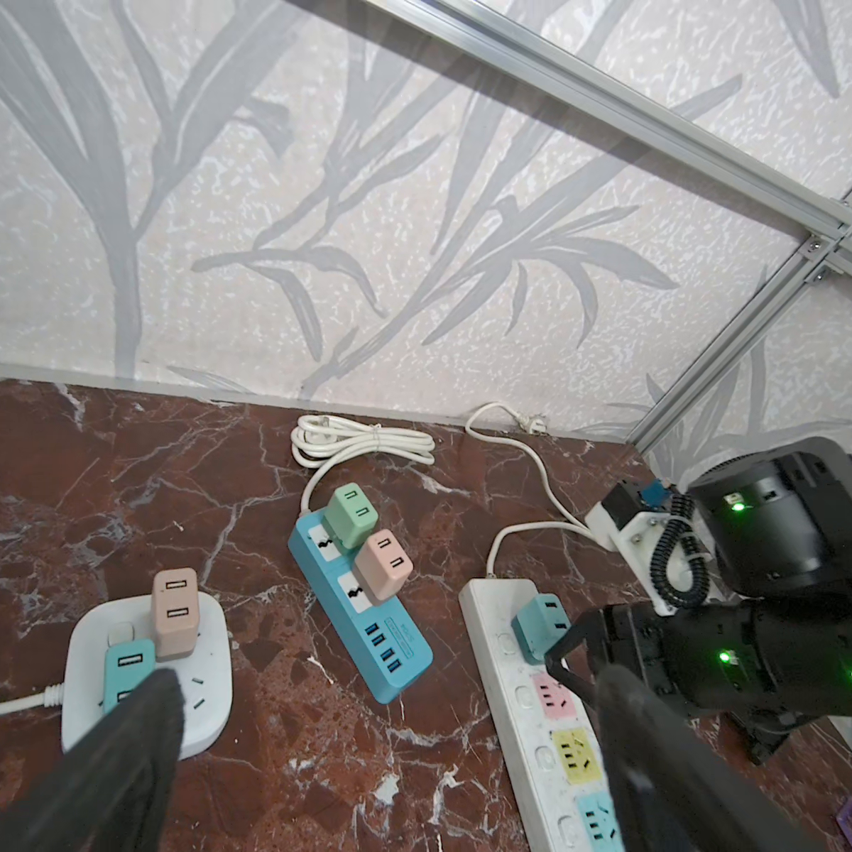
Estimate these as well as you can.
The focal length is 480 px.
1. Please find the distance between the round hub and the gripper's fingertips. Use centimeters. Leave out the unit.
28.7
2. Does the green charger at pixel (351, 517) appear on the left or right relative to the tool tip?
left
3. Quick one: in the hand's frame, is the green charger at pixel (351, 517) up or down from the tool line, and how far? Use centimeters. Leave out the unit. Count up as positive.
-15.9
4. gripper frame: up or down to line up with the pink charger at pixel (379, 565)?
down
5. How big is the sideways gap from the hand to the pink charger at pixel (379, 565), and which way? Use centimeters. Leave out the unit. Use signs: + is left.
0.5
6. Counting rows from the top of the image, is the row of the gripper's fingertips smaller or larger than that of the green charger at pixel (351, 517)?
larger
